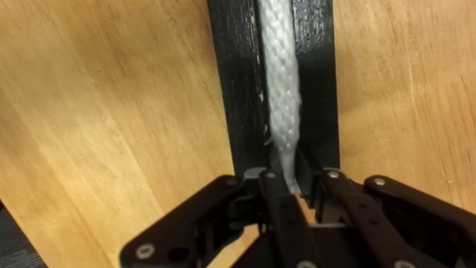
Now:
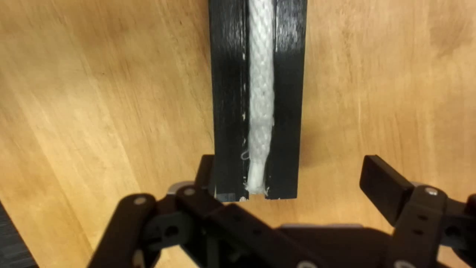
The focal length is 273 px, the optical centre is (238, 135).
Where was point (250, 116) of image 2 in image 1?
[269, 96]
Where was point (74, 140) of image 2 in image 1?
[78, 149]
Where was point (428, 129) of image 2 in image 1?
out of view
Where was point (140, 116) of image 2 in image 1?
[144, 115]
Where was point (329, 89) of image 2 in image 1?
[368, 56]
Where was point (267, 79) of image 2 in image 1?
[285, 45]
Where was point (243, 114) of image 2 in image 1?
[260, 94]
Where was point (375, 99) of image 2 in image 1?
[431, 60]
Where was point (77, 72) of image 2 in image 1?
[72, 72]
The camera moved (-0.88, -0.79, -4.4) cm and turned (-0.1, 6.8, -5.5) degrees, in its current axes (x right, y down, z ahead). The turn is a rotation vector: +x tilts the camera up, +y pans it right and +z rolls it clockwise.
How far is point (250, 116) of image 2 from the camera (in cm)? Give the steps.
Match in image 1: (269, 96)
Lens distortion: small
With the camera's turn undone = (269, 96) rotated by (0.1, -6.8, 5.5) degrees = (240, 97)
Disparity in y = 97 - 116 = -19 px
Pixels from centre = 97 - 135 = -38 px
Depth = (focal length · move down - pixels from centre · move ahead) / disparity = (273 · (-0.79) - (-38) · (-4.4)) / (-19) = (-215.67 - 167.2) / (-19) = -382.87 / (-19) = 20.2 cm
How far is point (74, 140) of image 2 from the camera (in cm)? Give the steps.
Match in image 1: (78, 149)
Lens distortion: small
With the camera's turn undone = (78, 149) rotated by (0.1, -6.8, 5.5) degrees = (30, 131)
Disparity in x = 30 - 74 = -44 px
Pixels from centre = 30 - 238 = -208 px
Depth = (focal length · move right - pixels from centre · move ahead) / disparity = (273 · (-0.88) - (-208) · (-4.4)) / (-44) = (-240.24 - 915.2) / (-44) = -1155.44 / (-44) = 26.3 cm
